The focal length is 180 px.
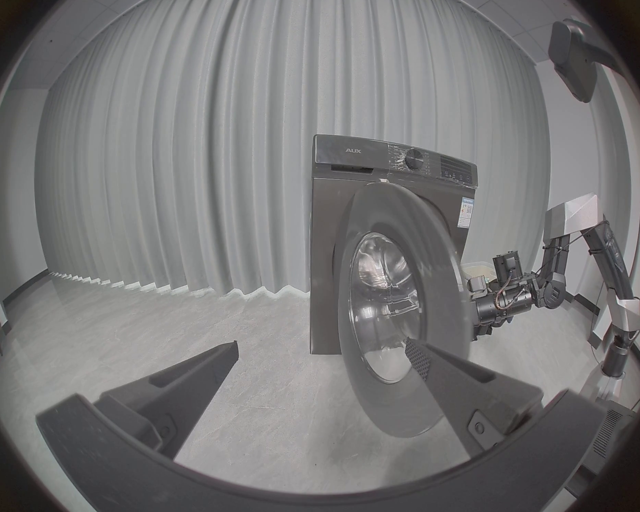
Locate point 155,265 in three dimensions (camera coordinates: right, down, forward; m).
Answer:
(-1.219, 0.076, 1.025)

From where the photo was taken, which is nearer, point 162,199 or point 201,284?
point 162,199

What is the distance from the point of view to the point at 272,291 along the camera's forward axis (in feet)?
3.91

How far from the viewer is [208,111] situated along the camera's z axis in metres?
0.73

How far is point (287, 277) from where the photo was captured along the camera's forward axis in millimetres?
1218

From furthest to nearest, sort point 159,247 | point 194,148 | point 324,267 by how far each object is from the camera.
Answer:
1. point 159,247
2. point 194,148
3. point 324,267

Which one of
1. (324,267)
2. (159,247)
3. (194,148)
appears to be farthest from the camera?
(159,247)

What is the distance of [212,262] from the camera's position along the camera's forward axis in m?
1.04

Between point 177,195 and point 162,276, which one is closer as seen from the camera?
point 177,195

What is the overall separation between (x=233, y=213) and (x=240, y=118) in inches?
21.88

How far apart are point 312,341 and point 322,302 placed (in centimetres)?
20.9

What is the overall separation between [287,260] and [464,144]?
155.1cm

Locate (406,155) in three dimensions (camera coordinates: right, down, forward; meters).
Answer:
(0.256, -0.296, 0.452)

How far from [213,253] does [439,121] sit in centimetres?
174.4

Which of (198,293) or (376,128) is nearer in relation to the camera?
(376,128)

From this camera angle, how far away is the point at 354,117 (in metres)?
0.88

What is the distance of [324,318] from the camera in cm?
65.4

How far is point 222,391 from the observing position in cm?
52.8

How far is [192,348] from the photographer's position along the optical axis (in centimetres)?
69.3

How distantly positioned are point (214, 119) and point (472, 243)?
6.688 feet

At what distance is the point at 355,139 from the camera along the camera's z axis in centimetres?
44.7

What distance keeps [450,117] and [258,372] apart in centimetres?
186.7

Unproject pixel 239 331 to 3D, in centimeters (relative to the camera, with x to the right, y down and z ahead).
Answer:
(-42.1, 39.9, 85.2)
